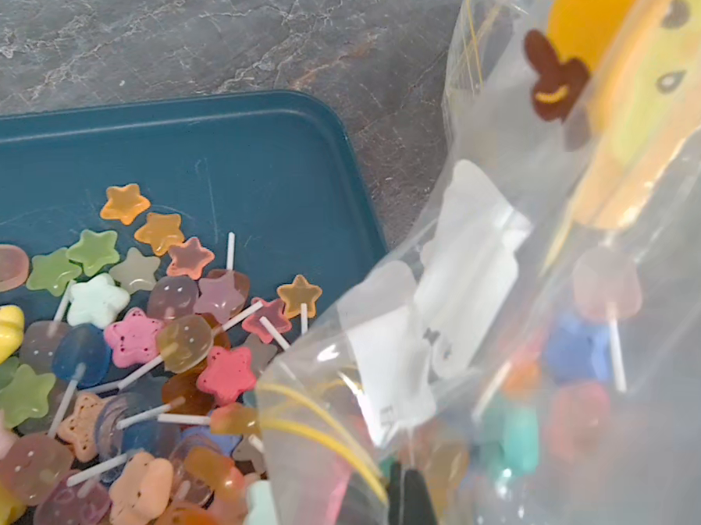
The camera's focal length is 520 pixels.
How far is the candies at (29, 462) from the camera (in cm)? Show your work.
Real span ≈ 2.2 cm
Edge pixels: (12, 446), (56, 486)
Span in pixels = √((56 − 12)² + (486 − 446)²) = 59 px
Distance from the camera = focal length × real span / span in pixels = 520 × 2.2 / 59 = 19.4 cm
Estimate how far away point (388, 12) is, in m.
0.392
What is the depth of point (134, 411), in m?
0.211
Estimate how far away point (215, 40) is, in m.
0.340
